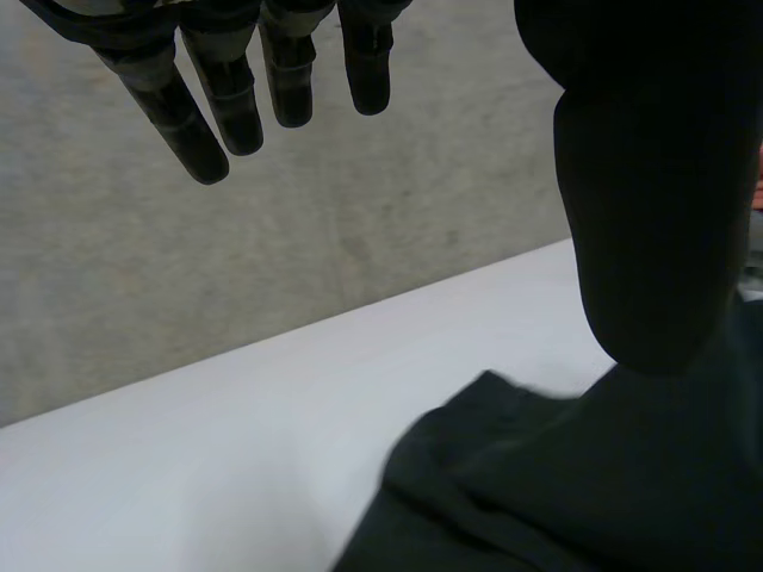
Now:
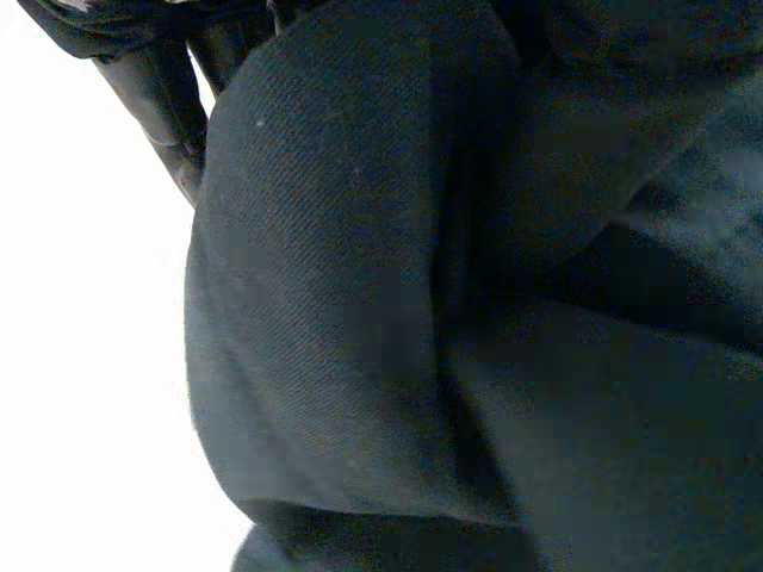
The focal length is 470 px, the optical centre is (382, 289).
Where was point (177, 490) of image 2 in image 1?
[251, 382]
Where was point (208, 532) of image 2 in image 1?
[296, 425]
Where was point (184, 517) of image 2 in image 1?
[267, 407]
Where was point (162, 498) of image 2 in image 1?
[238, 384]
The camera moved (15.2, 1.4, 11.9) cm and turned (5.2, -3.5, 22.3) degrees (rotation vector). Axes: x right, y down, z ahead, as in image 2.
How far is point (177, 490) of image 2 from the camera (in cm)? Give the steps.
Match in image 1: (251, 382)
Lens distortion: small
With the camera's turn undone = (251, 382) rotated by (-5.2, 3.5, -22.3) degrees = (331, 463)
Disparity in x = 331 - 177 = 154 px
Pixels from centre = 331 - 382 = -51 px
Depth = (focal length · move right - pixels from centre · move ahead) / disparity = (470 · 15.2 - (-51) · 11.9) / 154 = (7144 - (-606.9)) / 154 = 7750.9 / 154 = 50.3 cm
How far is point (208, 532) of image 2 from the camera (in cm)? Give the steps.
Match in image 1: (296, 425)
Lens distortion: small
With the camera's turn undone = (296, 425) rotated by (-5.2, 3.5, -22.3) degrees = (390, 488)
Disparity in x = 390 - 208 = 182 px
Pixels from centre = 390 - 382 = 8 px
Depth = (focal length · move right - pixels from centre · move ahead) / disparity = (470 · 15.2 - 8 · 11.9) / 182 = (7144 - 95.2) / 182 = 7048.8 / 182 = 38.7 cm
